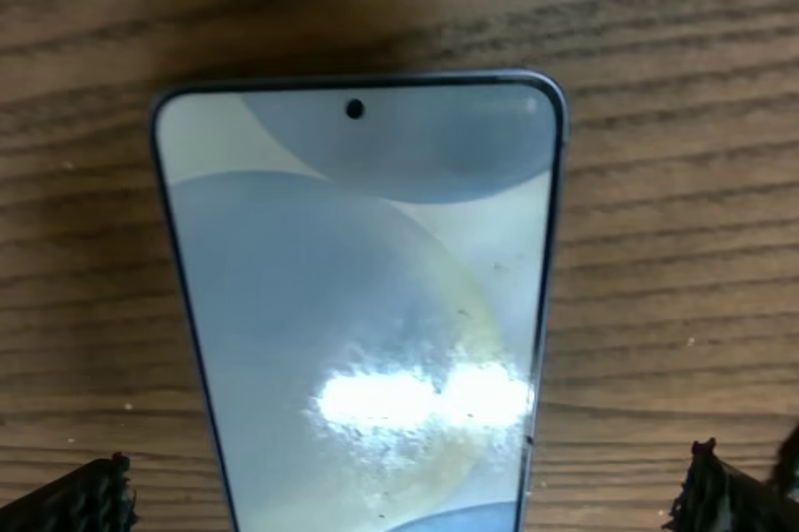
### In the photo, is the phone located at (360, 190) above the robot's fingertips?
Yes.

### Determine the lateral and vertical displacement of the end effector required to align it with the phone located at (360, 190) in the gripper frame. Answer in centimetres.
Left: 0.5 centimetres, then up: 4.6 centimetres.

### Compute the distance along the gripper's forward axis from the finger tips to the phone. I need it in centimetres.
3.0 centimetres.

